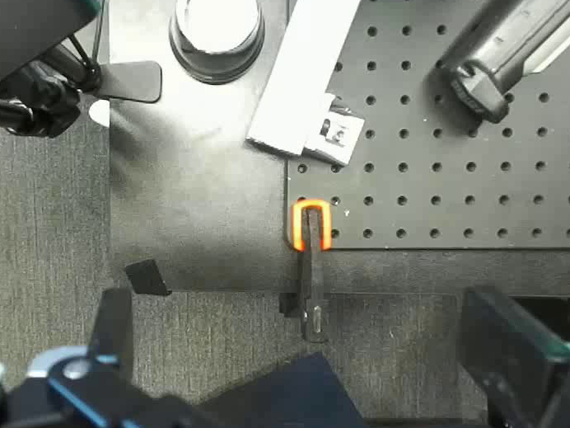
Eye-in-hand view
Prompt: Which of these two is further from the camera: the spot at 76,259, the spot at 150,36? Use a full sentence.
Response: Between the spot at 76,259 and the spot at 150,36, the object deeper in the scene is the spot at 76,259.

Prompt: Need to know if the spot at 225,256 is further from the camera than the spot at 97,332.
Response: Yes.

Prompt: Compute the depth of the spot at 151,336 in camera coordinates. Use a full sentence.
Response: From the viewpoint of this photo, the spot at 151,336 is 128.2 cm away.

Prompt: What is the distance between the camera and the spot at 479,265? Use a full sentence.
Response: The distance between the lens and the spot at 479,265 is 51.5 cm.

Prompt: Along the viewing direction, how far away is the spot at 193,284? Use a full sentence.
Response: The depth of the spot at 193,284 is 49.7 cm.

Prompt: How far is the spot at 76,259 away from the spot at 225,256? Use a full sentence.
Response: The 3D distance between the spot at 76,259 and the spot at 225,256 comes to 87.0 cm.

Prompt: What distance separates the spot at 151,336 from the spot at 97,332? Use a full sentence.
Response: Going straight from the spot at 151,336 to the spot at 97,332 covers 120.6 cm.

